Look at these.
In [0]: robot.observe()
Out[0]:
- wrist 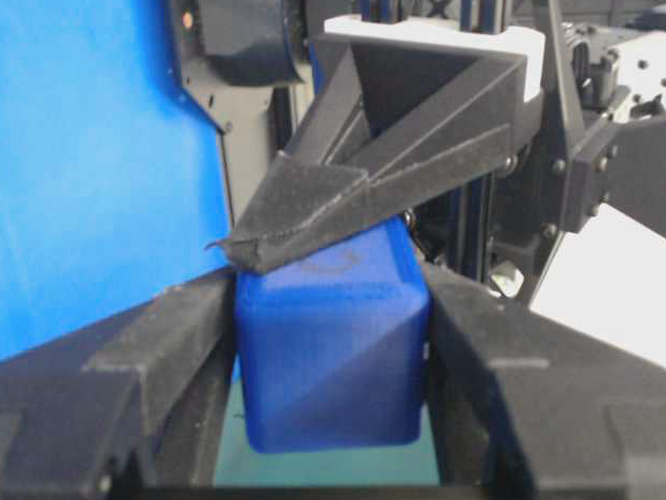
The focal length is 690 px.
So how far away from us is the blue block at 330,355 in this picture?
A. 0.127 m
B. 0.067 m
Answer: A
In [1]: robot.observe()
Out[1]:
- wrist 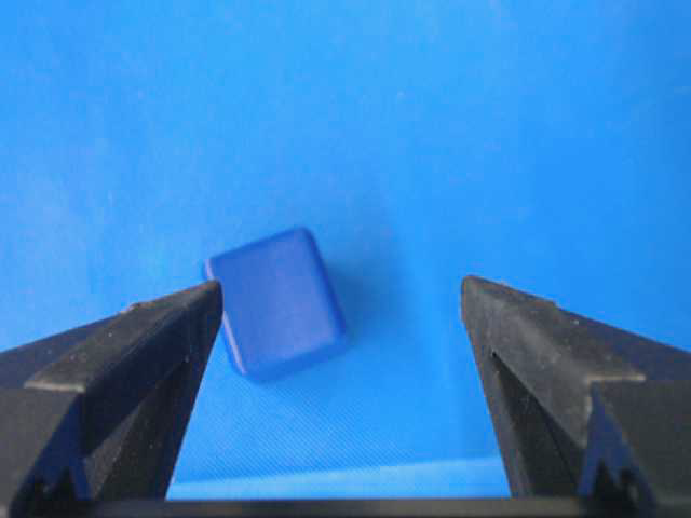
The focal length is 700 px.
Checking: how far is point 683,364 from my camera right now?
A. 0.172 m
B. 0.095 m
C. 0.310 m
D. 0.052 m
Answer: B
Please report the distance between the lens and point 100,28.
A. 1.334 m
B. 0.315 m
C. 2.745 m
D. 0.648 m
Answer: B
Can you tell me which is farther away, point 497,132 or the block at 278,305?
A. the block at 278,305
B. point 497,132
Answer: B
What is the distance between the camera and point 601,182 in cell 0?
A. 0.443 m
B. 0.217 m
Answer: B
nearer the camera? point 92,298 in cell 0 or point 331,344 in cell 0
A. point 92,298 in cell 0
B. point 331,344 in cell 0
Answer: B
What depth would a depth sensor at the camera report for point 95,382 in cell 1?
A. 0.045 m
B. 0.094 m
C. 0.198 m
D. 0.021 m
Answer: B
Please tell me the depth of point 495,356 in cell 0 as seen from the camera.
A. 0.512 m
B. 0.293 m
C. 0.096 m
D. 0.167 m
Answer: C
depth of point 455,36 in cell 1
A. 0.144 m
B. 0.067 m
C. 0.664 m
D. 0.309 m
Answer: D
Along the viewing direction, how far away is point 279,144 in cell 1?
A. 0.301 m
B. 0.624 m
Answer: A
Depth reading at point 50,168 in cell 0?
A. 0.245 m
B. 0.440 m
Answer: B
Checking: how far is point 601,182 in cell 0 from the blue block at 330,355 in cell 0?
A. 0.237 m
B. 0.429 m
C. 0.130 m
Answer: C
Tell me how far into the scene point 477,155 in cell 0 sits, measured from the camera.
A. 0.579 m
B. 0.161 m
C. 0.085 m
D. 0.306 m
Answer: B
